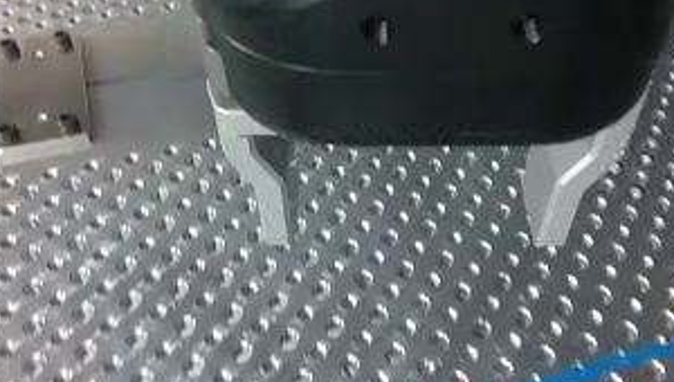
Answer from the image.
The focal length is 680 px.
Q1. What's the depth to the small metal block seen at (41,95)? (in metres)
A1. I'd say 0.386 meters.

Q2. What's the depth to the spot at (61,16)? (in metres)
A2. I'd say 0.448 meters.

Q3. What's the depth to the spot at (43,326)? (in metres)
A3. I'd say 0.292 meters.

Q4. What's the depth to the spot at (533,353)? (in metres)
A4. I'd say 0.284 meters.

